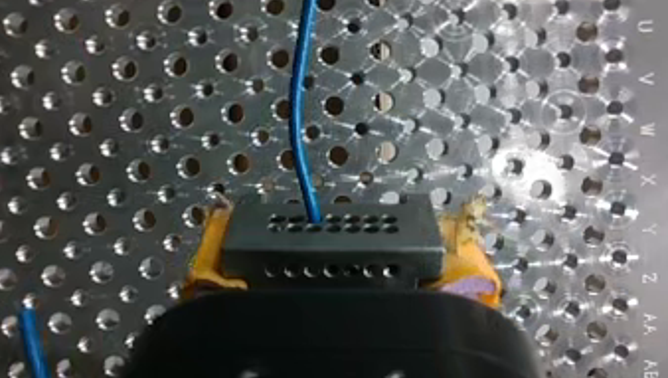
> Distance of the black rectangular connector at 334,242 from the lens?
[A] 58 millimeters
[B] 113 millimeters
B
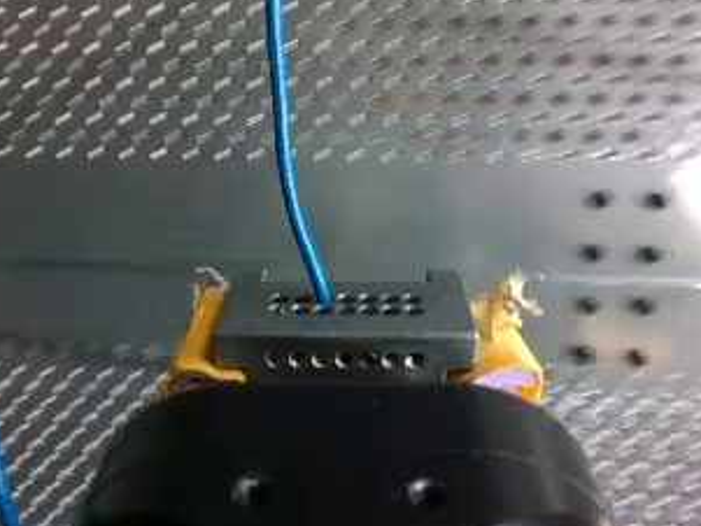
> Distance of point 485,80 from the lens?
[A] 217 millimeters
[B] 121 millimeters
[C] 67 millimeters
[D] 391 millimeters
D
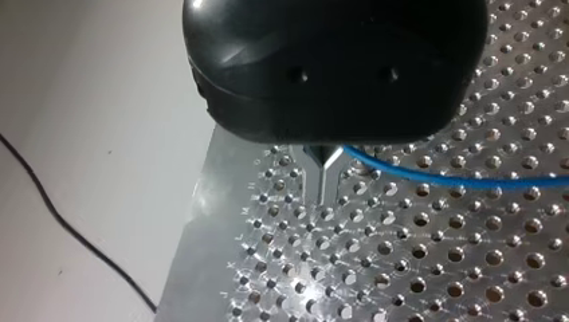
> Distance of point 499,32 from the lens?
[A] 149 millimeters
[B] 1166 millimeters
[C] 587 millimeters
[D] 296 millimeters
D
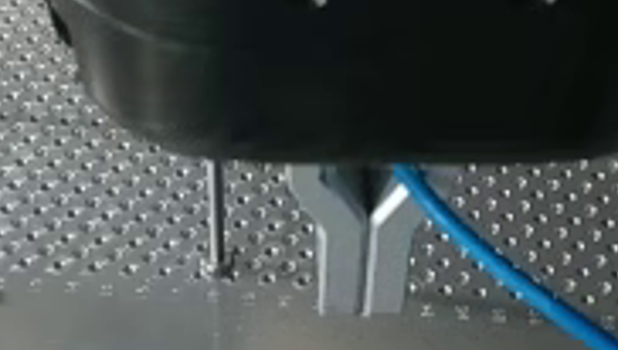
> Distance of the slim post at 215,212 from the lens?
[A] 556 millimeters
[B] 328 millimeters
A
